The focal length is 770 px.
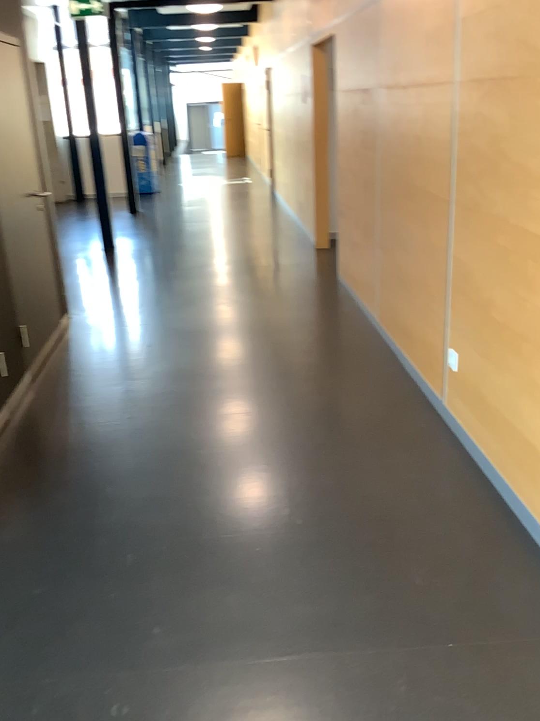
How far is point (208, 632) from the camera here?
2.34 m

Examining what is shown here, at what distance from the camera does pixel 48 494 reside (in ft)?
10.7

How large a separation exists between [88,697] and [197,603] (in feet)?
1.61

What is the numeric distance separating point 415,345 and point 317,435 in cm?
79

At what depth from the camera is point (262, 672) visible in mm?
2163

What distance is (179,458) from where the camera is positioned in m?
3.53

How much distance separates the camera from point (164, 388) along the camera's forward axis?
439 cm

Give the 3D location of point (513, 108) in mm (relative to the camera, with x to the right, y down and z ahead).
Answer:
(804, -829, 2591)

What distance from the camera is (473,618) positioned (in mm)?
2350

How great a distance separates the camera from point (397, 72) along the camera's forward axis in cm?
400

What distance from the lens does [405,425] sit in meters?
3.77

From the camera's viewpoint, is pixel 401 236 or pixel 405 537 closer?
pixel 405 537

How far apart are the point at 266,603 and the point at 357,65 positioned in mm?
3770

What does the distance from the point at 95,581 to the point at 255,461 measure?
103 centimetres

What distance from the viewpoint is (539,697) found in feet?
6.65

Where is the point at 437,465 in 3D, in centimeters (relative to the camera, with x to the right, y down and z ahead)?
(72, 45, 334)

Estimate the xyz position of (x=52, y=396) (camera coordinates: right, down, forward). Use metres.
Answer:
(-1.24, 0.20, 4.35)

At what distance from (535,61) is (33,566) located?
237 cm

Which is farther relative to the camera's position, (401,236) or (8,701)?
(401,236)

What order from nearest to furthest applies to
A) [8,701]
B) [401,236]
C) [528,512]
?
[8,701]
[528,512]
[401,236]

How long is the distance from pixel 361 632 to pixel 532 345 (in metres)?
1.09

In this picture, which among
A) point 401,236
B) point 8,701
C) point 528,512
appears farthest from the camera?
point 401,236
